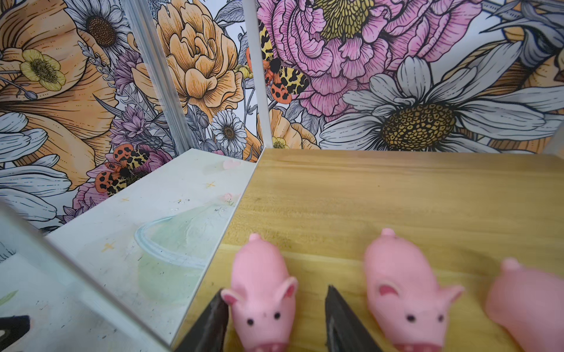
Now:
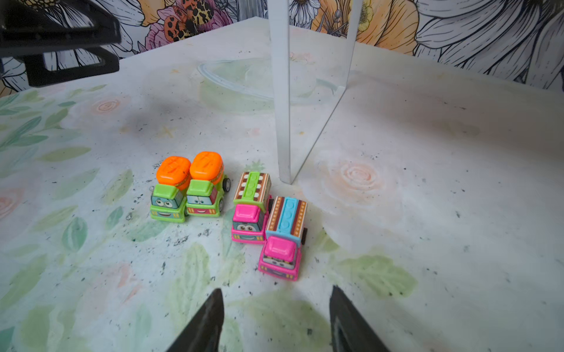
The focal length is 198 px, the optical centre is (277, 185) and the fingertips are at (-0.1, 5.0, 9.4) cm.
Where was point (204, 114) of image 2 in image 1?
[144, 315]
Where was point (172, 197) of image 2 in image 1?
out of view
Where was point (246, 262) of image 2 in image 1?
out of view
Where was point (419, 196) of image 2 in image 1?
out of view
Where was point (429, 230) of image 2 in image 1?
out of view
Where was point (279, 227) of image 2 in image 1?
out of view
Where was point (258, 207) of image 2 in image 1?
out of view
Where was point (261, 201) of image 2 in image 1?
out of view
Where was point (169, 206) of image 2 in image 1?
out of view
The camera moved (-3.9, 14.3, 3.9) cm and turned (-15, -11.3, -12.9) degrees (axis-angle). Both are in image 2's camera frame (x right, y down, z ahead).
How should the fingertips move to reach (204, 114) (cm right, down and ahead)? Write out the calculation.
Match in image 1: (144, 315)
Lens distortion: small, but non-square pixels can throw off triangulation
Depth ≈ 28.4 cm
Right of the camera ≈ -10.4 cm
Down from the camera ≈ -9.6 cm
Offset = (right, down, depth) − fingertips = (-10.4, -9.6, 28.4) − (-0.1, 5.0, 9.4) = (-10.3, -14.6, 19.0) cm
Would closing now pinch that exact spot? no
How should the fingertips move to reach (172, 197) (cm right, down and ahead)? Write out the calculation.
Match in image 1: out of view, so can't triangulate
Depth ≈ 16.3 cm
Right of the camera = (x − centre x) × depth / focal length = (172 − 277) × 16.3 / 198 = -8.6 cm
Down from the camera = (y − centre y) × depth / focal length = (197 − 185) × 16.3 / 198 = 1.0 cm
Offset = (right, down, depth) − fingertips = (-8.6, 1.0, 16.3) − (-0.1, 5.0, 9.4) = (-8.5, -4.0, 6.9) cm
Would closing now pinch that exact spot? no
